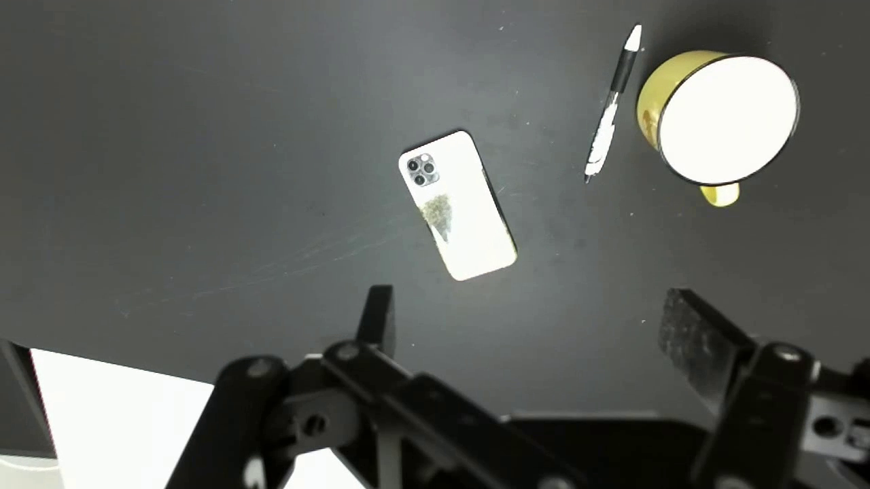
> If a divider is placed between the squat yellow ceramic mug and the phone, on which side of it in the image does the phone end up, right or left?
Left.
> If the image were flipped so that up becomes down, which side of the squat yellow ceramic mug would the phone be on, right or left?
Left.
